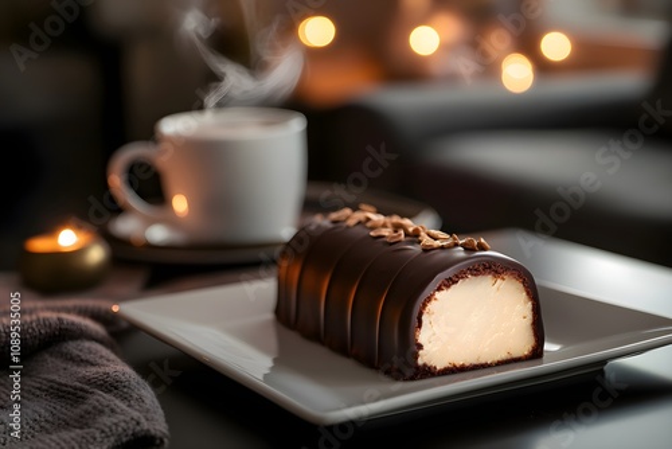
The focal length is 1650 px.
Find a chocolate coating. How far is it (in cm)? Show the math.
Position in the image: (378, 292)
Edge pixels: (278, 287), (539, 305)
Apparent span = sqrt((539 - 278)**2 + (305 - 287)**2) = 262 px
True span ~ 11.5 cm
Depth = focal length * true span / apparent span = 1650 * 11.5 / 262 = 72.4 cm
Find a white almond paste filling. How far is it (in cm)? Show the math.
Position in the image: (476, 323)
Edge pixels: (418, 342), (531, 305)
Apparent span = sqrt((531 - 418)**2 + (342 - 305)**2) = 119 px
True span ~ 5.1 cm
Depth = focal length * true span / apparent span = 1650 * 5.1 / 119 = 70.7 cm
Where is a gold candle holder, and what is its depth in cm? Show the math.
Position in the image: (65, 260)
Edge pixels: (19, 266), (110, 253)
Apparent span = sqrt((110 - 19)**2 + (266 - 253)**2) = 92 px
True span ~ 5.0 cm
Depth = focal length * true span / apparent span = 1650 * 5.0 / 92 = 89.7 cm
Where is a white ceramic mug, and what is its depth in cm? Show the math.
Position in the image: (222, 174)
Edge pixels: (108, 178), (305, 171)
Apparent span = sqrt((305 - 108)**2 + (178 - 171)**2) = 197 px
True span ~ 11.4 cm
Depth = focal length * true span / apparent span = 1650 * 11.4 / 197 = 95.5 cm
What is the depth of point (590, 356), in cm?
70.6
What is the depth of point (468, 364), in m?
0.713
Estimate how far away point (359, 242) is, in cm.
75.1
